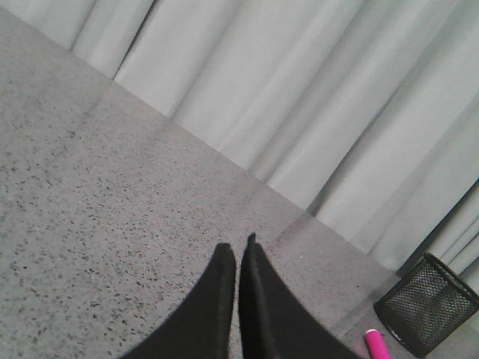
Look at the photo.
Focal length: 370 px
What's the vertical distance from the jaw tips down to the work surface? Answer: The drop is 10.3 cm.
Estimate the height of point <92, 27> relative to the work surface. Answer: Its height is 4.7 cm.
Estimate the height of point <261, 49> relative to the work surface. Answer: It's 17.2 cm up.
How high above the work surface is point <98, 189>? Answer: Its height is 0.0 cm.
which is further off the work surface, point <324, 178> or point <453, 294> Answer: It's point <453, 294>.
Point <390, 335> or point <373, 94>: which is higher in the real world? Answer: It's point <373, 94>.
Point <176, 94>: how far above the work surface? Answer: It's 3.8 cm up.
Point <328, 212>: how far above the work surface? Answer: It's 1.8 cm up.
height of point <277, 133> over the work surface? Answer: It's 7.9 cm up.
